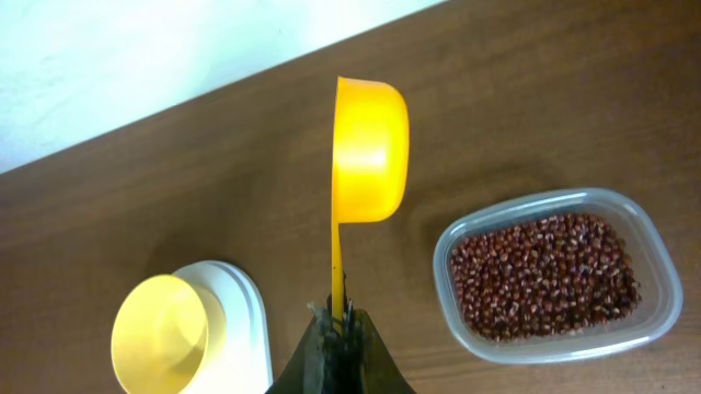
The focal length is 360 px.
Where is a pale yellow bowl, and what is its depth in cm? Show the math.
Position in the image: (169, 335)
Opposite edges: (112, 334), (225, 334)
Span in the image = 225 - 112 = 113 px
Real span ~ 12.1 cm
Distance from the camera = focal length * real span / span in the image = 360 * 12.1 / 113 = 38.5 cm
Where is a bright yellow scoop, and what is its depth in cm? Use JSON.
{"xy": [370, 125], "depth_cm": 10.9}
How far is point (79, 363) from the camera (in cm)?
47.5
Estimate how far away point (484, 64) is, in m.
0.409
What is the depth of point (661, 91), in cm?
34.4
